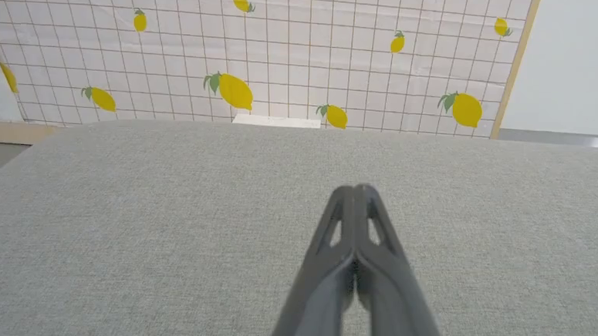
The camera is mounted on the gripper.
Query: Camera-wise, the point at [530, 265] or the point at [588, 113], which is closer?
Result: The point at [530, 265]
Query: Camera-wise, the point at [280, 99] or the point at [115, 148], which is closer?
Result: The point at [115, 148]
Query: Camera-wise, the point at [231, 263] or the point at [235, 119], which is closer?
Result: The point at [231, 263]
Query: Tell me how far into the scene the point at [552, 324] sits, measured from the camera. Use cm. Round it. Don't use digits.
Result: Twenty-three centimetres
